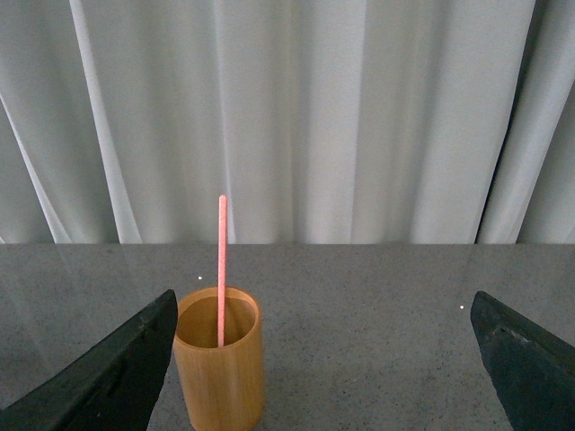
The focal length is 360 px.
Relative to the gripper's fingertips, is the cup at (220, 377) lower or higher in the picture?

In the picture, the cup at (220, 377) appears lower than the gripper's fingertips.

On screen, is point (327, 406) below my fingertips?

Yes.

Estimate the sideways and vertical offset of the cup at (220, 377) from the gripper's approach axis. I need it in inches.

To line the gripper up with the cup at (220, 377) in its own frame, it should move 2.6in left and 7.8in down.

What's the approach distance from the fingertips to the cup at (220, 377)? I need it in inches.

The forward offset of the cup at (220, 377) from the gripper's fingertips along the gripper's axis is 4.7in.

